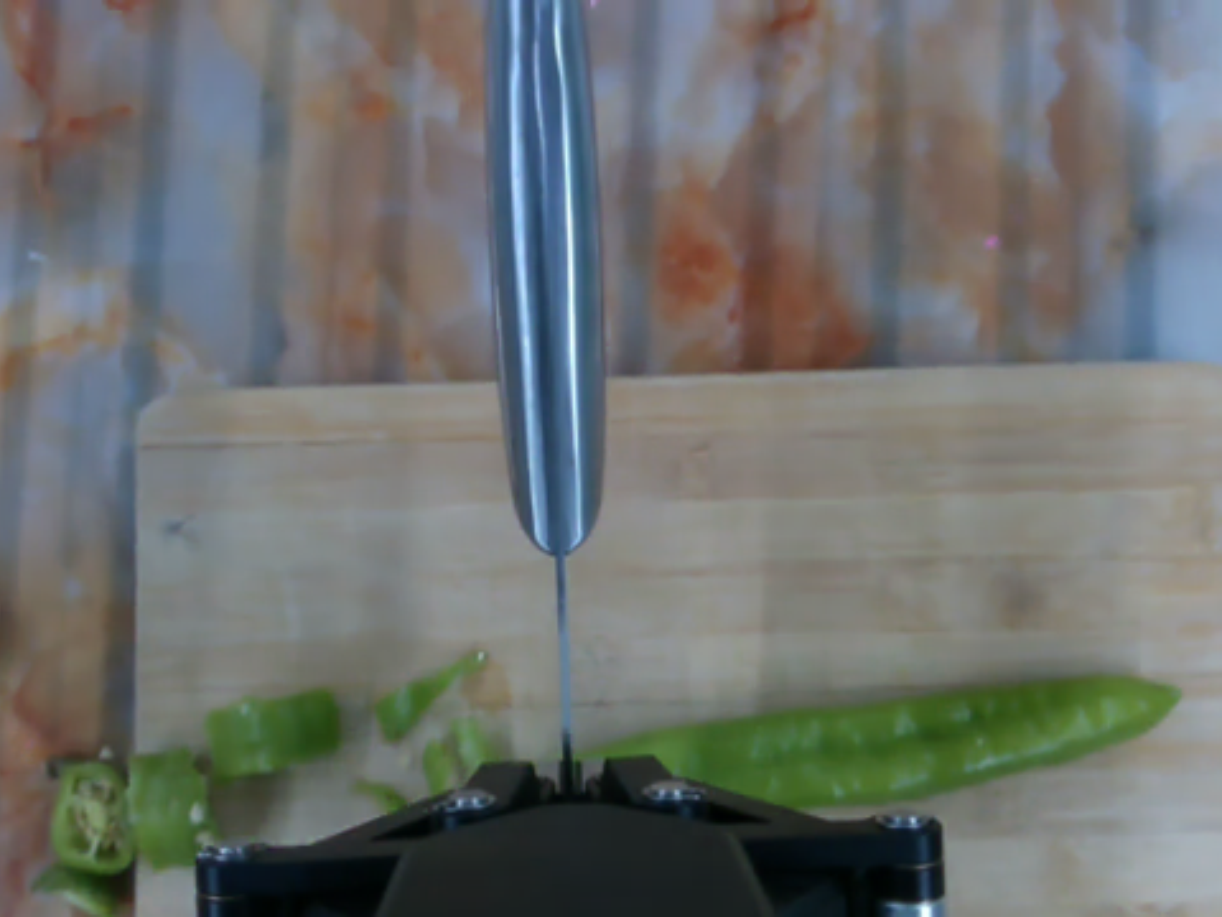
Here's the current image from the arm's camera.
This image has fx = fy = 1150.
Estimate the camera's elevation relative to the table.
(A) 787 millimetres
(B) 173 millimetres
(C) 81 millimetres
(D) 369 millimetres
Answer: D
